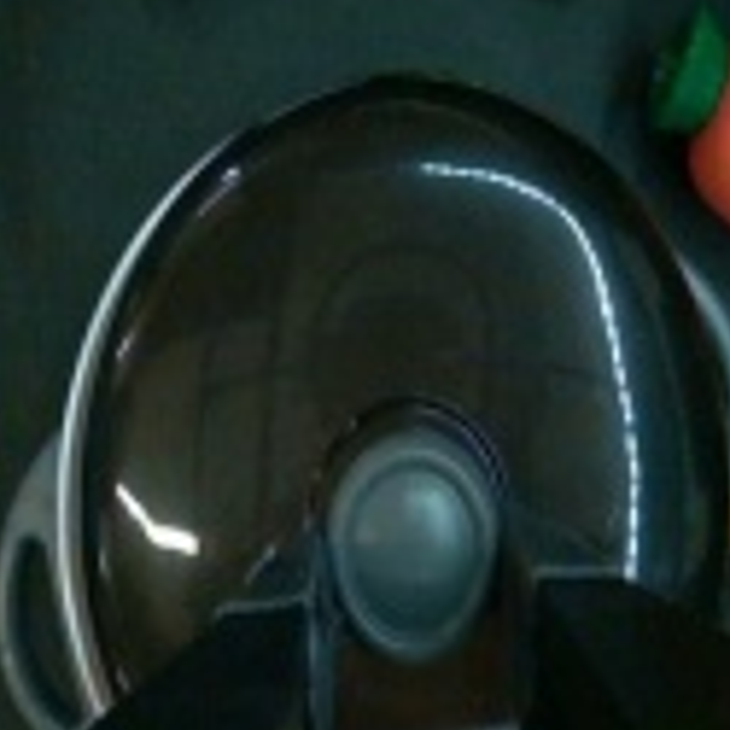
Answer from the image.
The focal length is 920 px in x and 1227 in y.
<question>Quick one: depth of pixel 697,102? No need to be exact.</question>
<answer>22cm.</answer>
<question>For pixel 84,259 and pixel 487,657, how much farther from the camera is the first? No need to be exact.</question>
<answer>10cm.</answer>
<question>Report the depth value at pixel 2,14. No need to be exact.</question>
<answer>24cm.</answer>
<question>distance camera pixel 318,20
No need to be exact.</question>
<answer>24cm.</answer>
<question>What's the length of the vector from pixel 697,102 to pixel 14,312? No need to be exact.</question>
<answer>17cm.</answer>
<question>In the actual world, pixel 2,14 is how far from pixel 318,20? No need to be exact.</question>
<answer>8cm.</answer>
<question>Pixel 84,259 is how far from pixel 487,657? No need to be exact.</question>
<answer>15cm.</answer>
